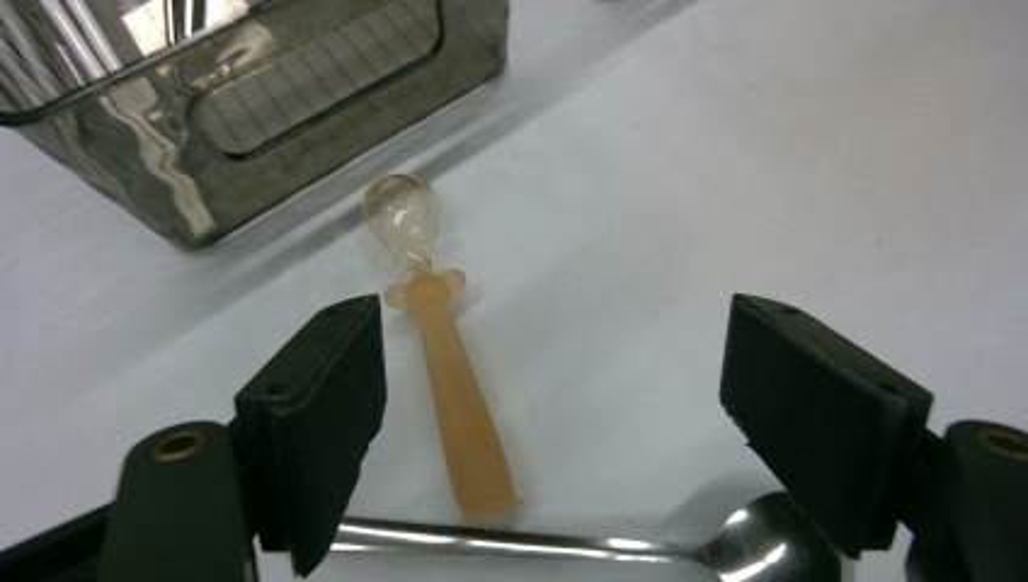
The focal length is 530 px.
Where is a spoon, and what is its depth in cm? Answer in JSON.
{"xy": [401, 207], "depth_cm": 19.1}
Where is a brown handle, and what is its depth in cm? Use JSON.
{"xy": [473, 447], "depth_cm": 15.7}
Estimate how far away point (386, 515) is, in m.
0.16
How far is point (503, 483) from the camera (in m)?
0.16
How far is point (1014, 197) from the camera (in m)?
0.21
